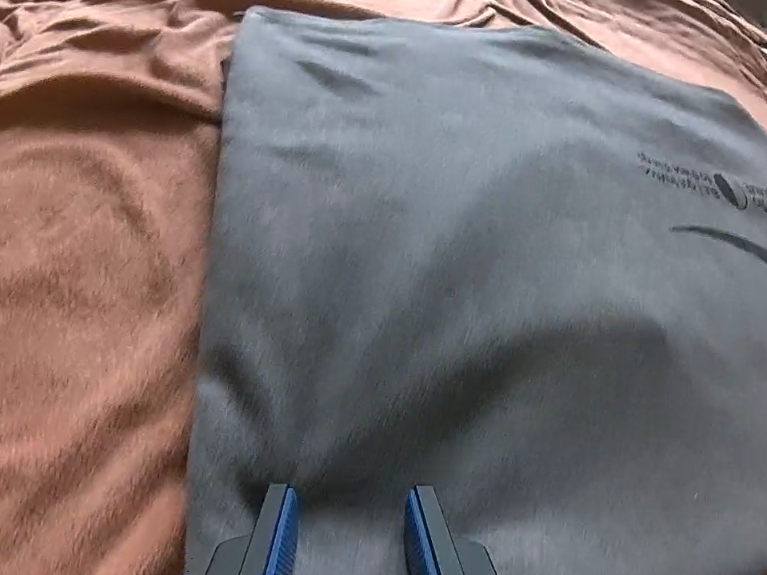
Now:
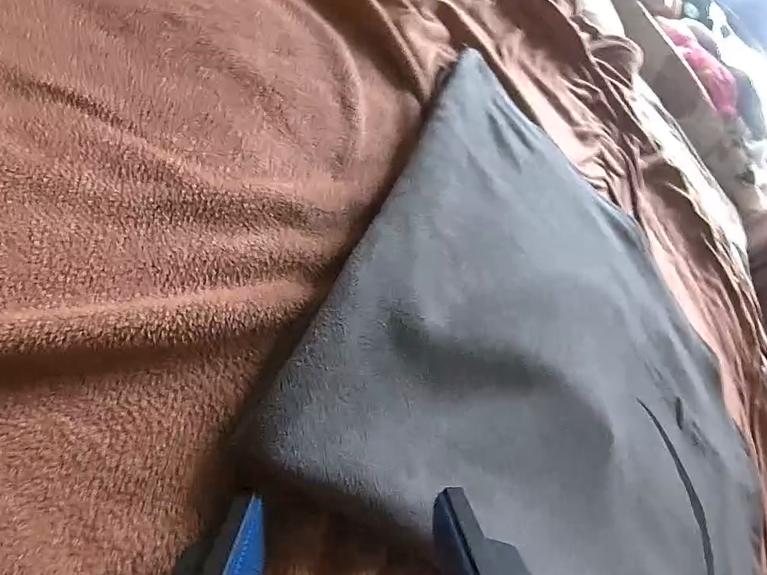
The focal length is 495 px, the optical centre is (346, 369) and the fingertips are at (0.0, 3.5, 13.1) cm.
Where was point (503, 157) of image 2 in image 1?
[345, 95]
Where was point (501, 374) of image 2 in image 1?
[455, 411]
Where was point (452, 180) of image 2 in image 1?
[266, 215]
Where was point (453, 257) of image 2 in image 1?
[314, 324]
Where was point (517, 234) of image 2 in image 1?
[401, 188]
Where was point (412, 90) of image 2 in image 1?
[199, 119]
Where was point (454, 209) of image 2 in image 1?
[288, 250]
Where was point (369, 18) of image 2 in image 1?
[118, 89]
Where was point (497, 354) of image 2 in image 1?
[431, 399]
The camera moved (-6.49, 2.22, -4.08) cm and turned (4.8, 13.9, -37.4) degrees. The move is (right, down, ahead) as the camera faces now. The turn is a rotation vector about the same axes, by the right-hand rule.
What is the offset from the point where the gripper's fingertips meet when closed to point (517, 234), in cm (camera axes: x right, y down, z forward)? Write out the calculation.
Same point in image 1: (401, 188)
Lens distortion: small
Corrected for the turn = (401, 188) rotated by (-4.8, -13.9, 37.4) degrees = (371, 265)
Parallax in x = 371 - 517 = -146 px
Pixels from centre = 371 - 346 = 25 px
Depth = (focal length · move right - pixels from centre · move ahead) / parallax = (495 · (-6.49) - 25 · (-4.08)) / (-146) = (-3212.55 - (-102)) / (-146) = -3110.55 / (-146) = 21.3 cm
Right of the camera ≈ 7.9 cm
Down from the camera ≈ -6.3 cm
Offset = (right, down, depth) - fingertips = (7.9, -6.3, 21.3) - (0.0, 3.5, 13.1) = (7.9, -9.8, 8.2) cm
Would the fingertips close on that exact spot? no
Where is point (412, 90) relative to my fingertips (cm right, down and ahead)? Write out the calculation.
Same point in image 1: (199, 119)
Lens distortion: significant, but it mostly cancels in the depth
Corrected for the turn = (199, 119) rotated by (-4.8, -13.9, 37.4) degrees = (256, 78)
Parallax in x = 256 - 412 = -156 px
Pixels from centre = 256 - 346 = -90 px
Depth = (focal length · move right - pixels from centre · move ahead) / parallax = (495 · (-6.49) - (-90) · (-4.08)) / (-156) = (-3212.55 - 367.2) / (-156) = -3579.75 / (-156) = 22.9 cm
Right of the camera ≈ 3.5 cm
Down from the camera ≈ -14.7 cm
Offset = (right, down, depth) - fingertips = (3.5, -14.7, 22.9) - (0.0, 3.5, 13.1) = (3.5, -18.2, 9.8) cm
Would the fingertips close on that exact spot? no
